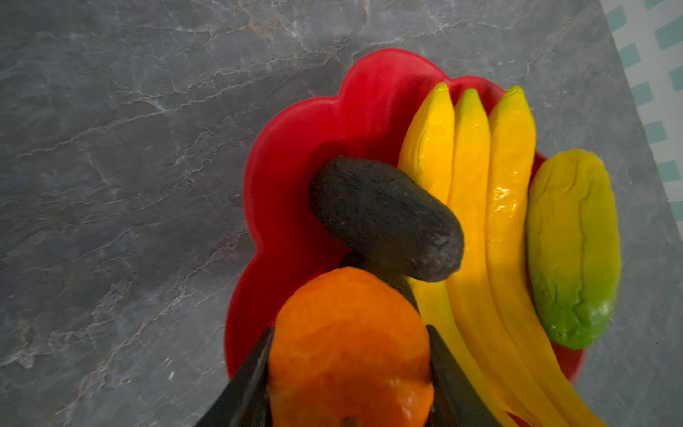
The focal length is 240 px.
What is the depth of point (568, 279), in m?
0.157
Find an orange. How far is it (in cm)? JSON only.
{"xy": [349, 374], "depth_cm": 6.8}
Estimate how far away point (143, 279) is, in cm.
13.8
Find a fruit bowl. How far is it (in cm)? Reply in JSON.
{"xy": [354, 123], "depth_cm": 15.7}
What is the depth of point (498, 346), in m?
0.158
